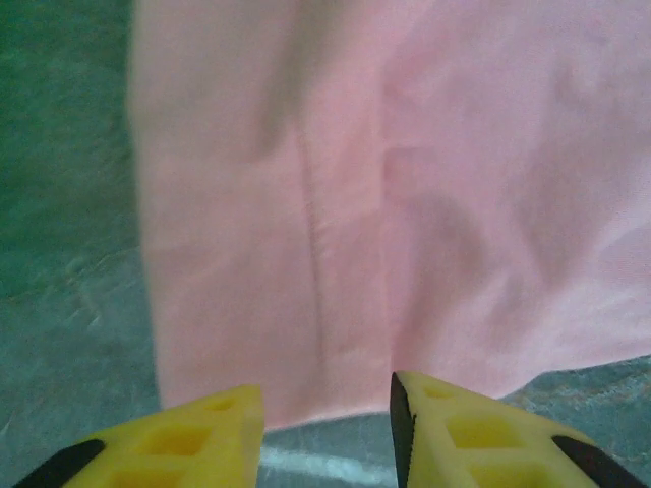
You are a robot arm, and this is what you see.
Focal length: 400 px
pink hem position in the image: (336, 305)
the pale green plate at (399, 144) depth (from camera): no pale green plate visible
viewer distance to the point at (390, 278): 5.4 in
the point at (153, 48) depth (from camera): 4.6 in
